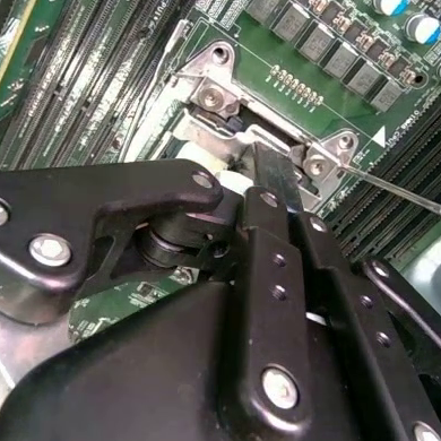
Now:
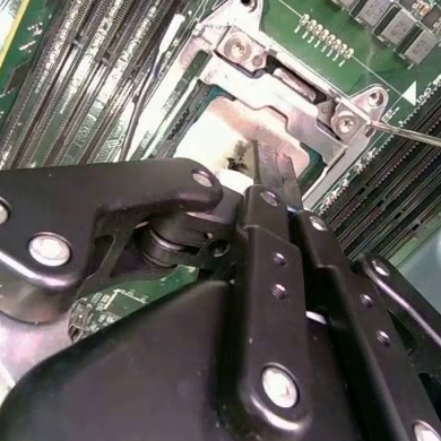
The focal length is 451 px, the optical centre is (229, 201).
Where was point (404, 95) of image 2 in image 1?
[373, 138]
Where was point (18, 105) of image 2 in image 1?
[3, 149]
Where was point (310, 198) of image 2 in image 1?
hidden
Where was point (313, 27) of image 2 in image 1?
[284, 77]
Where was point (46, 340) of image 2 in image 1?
on the gripper
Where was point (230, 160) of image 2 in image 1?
hidden
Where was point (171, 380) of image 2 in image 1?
on the gripper
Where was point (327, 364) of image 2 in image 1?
on the gripper
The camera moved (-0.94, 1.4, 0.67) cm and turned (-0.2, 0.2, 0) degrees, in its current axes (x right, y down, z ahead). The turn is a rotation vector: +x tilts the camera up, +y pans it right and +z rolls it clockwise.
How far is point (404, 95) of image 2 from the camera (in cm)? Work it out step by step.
Same point in image 1: (373, 138)
Lens distortion: small
Corrected for the turn = (373, 138) rotated by (0.2, -0.2, 0) degrees = (371, 136)
Shift in y = 136 - 95 = 41 px
Pixels from centre = 136 - 201 = -65 px
Depth = (focal length · move down - pixels from centre · move ahead) / shift = (451 · 1.4 - (-65) · 0.67) / 41 = (631.4 - (-43.55)) / 41 = 674.95 / 41 = 16.5 cm
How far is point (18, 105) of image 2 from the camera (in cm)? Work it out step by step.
Same point in image 1: (3, 149)
Lens distortion: small
Corrected for the turn = (3, 149) rotated by (0.2, -0.2, 0) degrees = (1, 147)
Shift in y = 147 - 105 = 42 px
Pixels from centre = 147 - 201 = -54 px
Depth = (focal length · move down - pixels from centre · move ahead) / shift = (451 · 1.4 - (-54) · 0.67) / 42 = (631.4 - (-36.18)) / 42 = 667.58 / 42 = 15.9 cm
